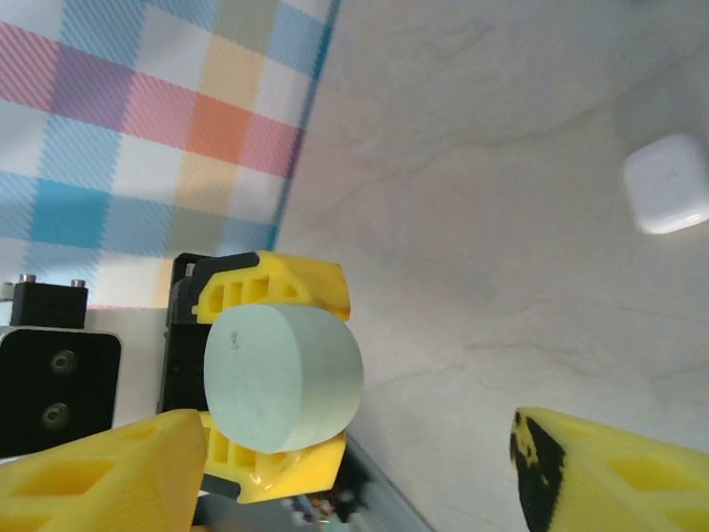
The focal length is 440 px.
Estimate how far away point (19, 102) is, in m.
0.542
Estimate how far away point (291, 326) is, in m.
0.110
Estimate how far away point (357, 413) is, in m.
0.509
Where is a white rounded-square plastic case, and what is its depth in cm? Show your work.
Position in the image: (665, 192)
Opposite edges: (656, 141), (682, 229)
Size in the image = sqrt((682 - 656)^2 + (229 - 141)^2) = 92 px
Real size ≈ 5.9 cm
Depth = focal length * real size / size in the image = 440 * 5.9 / 92 = 28.2 cm
